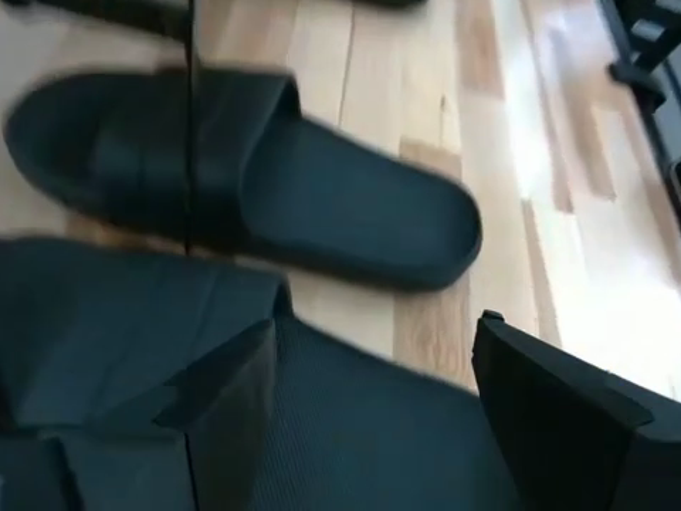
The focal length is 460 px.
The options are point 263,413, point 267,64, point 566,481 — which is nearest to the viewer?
point 566,481

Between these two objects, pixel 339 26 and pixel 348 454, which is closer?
pixel 348 454

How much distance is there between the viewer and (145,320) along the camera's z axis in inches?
6.24

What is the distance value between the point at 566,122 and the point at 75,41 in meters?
0.371

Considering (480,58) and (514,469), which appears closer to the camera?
(514,469)

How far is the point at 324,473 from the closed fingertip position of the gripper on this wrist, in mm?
91

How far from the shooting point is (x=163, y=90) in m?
0.216

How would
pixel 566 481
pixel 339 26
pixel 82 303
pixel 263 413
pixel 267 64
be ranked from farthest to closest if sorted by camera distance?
pixel 339 26 → pixel 267 64 → pixel 82 303 → pixel 263 413 → pixel 566 481

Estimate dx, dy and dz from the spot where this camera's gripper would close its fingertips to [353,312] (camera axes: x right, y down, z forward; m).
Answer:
(-0.002, 0.010, 0.135)

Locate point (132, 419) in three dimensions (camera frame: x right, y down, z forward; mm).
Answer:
(-28, 22, 61)

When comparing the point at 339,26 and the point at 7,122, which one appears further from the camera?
the point at 339,26

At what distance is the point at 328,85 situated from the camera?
327 mm

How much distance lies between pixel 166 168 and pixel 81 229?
0.065 meters

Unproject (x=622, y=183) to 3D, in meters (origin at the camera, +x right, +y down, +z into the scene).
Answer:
(0.225, -0.057, 0.368)

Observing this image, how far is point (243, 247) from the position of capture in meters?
0.227

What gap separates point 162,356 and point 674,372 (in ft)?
1.000

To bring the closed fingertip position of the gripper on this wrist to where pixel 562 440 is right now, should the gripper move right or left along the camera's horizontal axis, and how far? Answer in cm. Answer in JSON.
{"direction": "right", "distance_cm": 2.6}

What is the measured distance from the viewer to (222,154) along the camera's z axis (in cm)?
19.4

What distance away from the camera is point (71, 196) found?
0.683 ft

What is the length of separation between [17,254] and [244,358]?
5.65 inches

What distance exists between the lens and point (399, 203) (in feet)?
0.830

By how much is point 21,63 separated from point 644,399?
1.076ft

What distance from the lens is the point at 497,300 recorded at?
0.276 metres

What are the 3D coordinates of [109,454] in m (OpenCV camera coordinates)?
(-0.021, 0.018, 0.041)

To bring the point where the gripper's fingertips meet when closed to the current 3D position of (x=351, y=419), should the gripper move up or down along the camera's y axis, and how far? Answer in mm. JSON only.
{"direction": "down", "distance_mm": 47}

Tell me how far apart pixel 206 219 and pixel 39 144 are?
0.086 metres

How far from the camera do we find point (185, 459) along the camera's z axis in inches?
2.19
